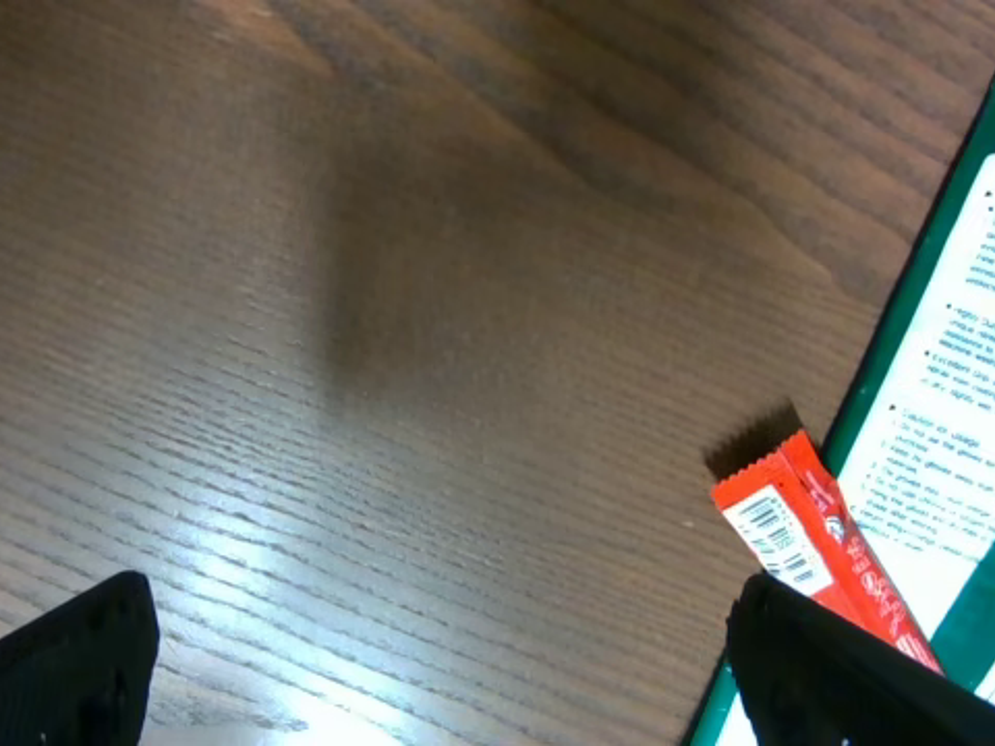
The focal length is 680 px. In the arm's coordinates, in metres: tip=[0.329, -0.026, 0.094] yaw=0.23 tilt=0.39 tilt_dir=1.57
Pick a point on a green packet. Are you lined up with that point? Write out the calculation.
Green packet: pixel (960, 446)
Where the gripper would land: (403, 462)
Gap right in the image ≈ 0.162 m
Gap up in the image ≈ 0.007 m
Image right, in the arm's axes = (cos(yaw), sin(yaw)) = (cos(0.23), sin(0.23)) = (0.974, 0.228)
Image up, in the arm's axes = (-sin(yaw), cos(yaw)) = (-0.228, 0.974)
Move = gap right × image right + gap up × image up = 0.162 × (0.974, 0.228) + 0.007 × (-0.228, 0.974) = (0.156, 0.044) m
Target = tip + move = (0.329, -0.026) + (0.156, 0.044) = (0.485, 0.018) m
Length of the move = √(0.156² + 0.044²) = 0.162 m
Lined up (within 0.02 m)? 0.162 ≥ 0.02, so no
